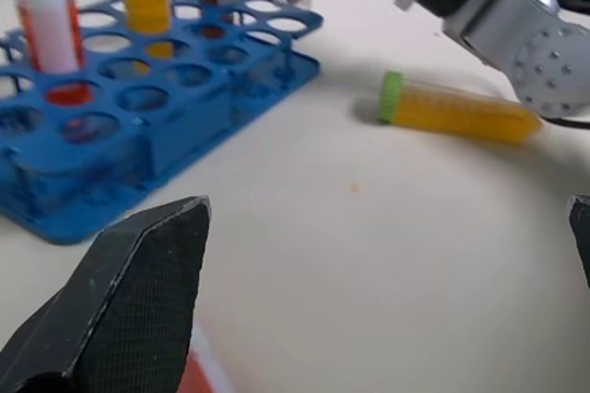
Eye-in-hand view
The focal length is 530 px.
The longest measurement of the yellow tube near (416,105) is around 10.9 cm.
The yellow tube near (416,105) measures 3.0 cm across.
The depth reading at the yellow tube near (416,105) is 36.3 cm.
